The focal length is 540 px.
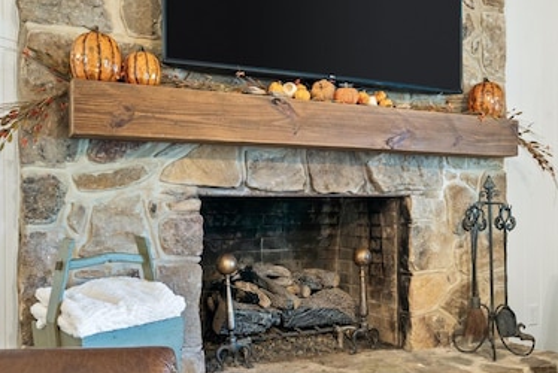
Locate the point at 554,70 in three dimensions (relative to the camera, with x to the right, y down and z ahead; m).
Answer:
(1.70, -0.71, 3.36)

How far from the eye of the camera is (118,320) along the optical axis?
5.31 feet

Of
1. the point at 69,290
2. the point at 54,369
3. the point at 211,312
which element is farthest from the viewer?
the point at 211,312

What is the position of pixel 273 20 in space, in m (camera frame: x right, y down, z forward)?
(-0.02, -0.72, 2.39)

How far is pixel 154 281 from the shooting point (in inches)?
77.0

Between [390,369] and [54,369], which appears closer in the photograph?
[54,369]

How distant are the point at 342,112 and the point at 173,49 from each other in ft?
2.45

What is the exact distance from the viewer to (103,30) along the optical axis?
85.3 inches

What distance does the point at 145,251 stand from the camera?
2.02 meters

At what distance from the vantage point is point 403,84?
2.69 m

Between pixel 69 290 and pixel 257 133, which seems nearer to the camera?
pixel 69 290

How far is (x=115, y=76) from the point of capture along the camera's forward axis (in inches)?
79.5

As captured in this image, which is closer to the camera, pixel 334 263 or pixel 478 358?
pixel 478 358

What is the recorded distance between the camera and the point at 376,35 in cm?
263

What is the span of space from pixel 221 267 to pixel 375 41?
1307 mm

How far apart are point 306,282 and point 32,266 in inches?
56.3

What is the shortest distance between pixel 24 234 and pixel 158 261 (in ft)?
1.66

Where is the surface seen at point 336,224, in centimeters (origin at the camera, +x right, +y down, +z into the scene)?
(34, 23, 318)

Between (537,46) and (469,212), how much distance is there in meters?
1.22

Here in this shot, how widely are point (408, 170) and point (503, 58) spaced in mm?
956

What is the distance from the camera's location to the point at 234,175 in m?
2.32

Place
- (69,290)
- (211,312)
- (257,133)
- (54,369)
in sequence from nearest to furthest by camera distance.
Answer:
(54,369), (69,290), (257,133), (211,312)

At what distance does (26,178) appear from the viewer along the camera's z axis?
200cm
